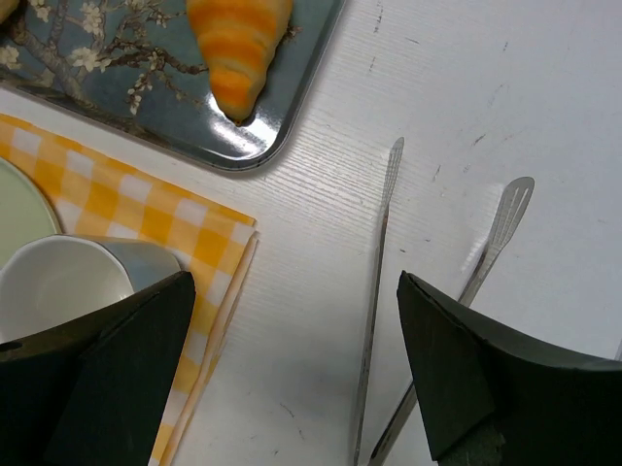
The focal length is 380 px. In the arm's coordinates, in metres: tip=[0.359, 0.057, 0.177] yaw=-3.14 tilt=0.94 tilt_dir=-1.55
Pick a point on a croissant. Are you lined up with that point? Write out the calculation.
Croissant: at (238, 44)
Where the gripper would land, going straight down: (309, 268)
Error right in the image ≈ -0.051 m
Error up in the image ≈ 0.162 m
Image right, in the arm's axes = (cos(yaw), sin(yaw)) = (cos(-3.14), sin(-3.14)) = (-1.000, -0.002)
Image up, in the arm's axes = (-sin(yaw), cos(yaw)) = (0.002, -1.000)
Move = error right · image right + error up · image up = -0.051 · (-1.000, -0.002) + 0.162 · (0.002, -1.000) = (0.051, -0.162) m
Goal = tip + move = (0.359, 0.057) + (0.051, -0.162) = (0.410, -0.105) m
Length of the move = √(0.051² + (-0.162)²) = 0.170 m
Lined up (within 0.02 m)? 0.170 ≥ 0.02, so no
